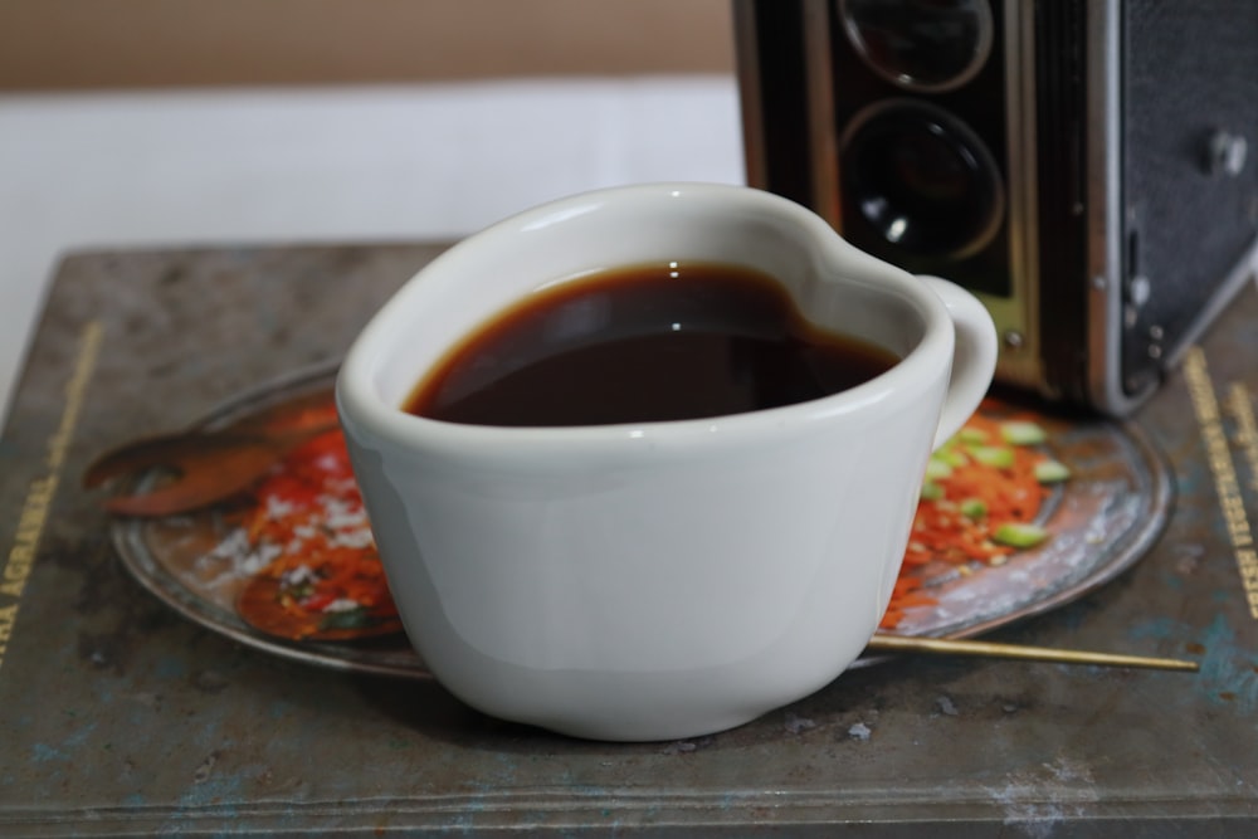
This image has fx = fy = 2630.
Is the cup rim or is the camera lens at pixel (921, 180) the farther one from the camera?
camera lens
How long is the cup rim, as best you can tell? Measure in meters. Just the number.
0.100
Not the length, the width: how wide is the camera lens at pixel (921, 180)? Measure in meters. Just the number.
0.037
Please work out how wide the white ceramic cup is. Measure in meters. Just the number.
0.106
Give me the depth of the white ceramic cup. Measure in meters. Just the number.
0.420
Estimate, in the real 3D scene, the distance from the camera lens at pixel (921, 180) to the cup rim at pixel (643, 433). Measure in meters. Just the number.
0.147
